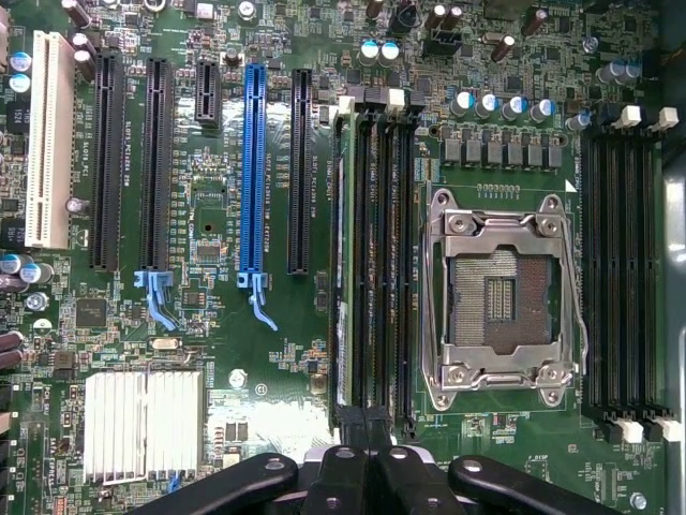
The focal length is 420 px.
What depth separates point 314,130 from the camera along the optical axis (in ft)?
0.633

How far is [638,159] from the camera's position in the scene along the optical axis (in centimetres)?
21.0

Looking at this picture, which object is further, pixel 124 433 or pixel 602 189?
pixel 602 189

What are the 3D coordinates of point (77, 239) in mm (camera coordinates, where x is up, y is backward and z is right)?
(10, -178, -113)

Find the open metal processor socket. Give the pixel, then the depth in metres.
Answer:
(504, 295), 0.200 metres

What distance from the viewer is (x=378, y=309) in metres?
0.193

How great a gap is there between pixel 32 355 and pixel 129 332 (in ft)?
0.128

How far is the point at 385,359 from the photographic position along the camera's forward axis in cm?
19.1

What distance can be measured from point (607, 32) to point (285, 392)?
0.241 meters

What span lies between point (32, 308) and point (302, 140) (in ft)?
0.439

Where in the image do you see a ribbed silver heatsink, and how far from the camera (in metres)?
(140, 424), 0.173 metres

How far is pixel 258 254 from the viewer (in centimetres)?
18.2

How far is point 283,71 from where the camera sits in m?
0.193

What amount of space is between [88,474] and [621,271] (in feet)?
0.846

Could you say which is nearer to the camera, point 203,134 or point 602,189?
point 203,134

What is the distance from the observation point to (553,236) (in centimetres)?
20.1

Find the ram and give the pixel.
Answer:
(341, 251)

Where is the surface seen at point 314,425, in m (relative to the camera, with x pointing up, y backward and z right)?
(-0.073, -0.189, -0.012)

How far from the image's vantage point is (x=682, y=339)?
0.206 m

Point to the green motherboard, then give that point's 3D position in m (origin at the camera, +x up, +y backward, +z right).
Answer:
[214,354], at (-0.040, -0.184, -0.056)

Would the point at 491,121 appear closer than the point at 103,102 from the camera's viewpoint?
No
